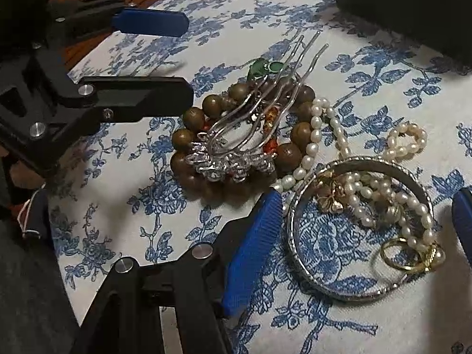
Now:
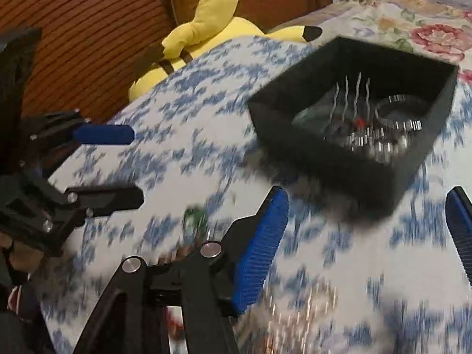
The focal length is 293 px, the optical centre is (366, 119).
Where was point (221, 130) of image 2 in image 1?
out of view
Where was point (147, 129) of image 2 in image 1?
[202, 0]
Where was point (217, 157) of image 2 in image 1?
[284, 14]
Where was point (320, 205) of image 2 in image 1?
[402, 54]
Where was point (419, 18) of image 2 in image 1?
out of view
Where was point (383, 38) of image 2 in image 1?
out of view
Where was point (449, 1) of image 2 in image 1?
out of view
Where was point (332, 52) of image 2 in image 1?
out of view
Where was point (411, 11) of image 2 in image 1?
out of view
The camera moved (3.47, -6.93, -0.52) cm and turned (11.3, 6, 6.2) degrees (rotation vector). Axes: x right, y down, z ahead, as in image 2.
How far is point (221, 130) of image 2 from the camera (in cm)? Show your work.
Match in image 1: out of view, so can't triangulate
Depth by eye ≈ 27.1 cm
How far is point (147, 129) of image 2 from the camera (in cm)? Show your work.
Match in image 1: (202, 0)
Lens distortion: too large to triangulate
Depth by eye ≈ 27.4 cm
